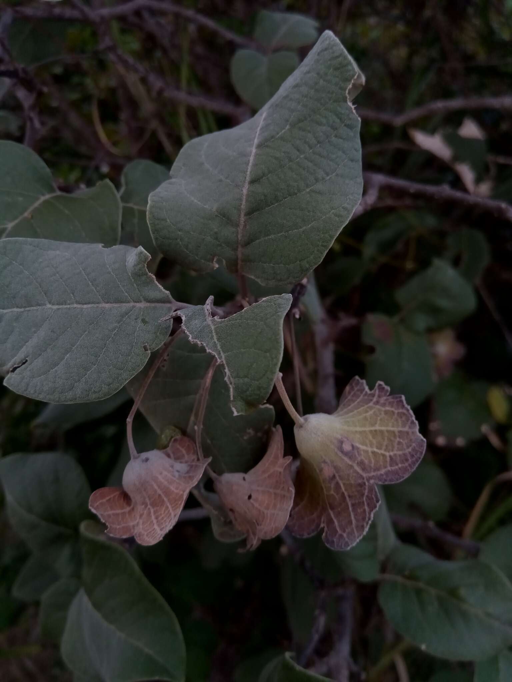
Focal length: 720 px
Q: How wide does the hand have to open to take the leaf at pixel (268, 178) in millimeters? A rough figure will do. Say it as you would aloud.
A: Forty millimetres
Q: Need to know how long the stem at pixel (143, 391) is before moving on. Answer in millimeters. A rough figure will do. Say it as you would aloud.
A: Thirty-five millimetres
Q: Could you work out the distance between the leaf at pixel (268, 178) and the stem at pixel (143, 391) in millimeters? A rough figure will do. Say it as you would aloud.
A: Sixty-three millimetres
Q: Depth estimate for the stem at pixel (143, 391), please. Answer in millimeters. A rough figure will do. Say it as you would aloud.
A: One hundred eighty-five millimetres
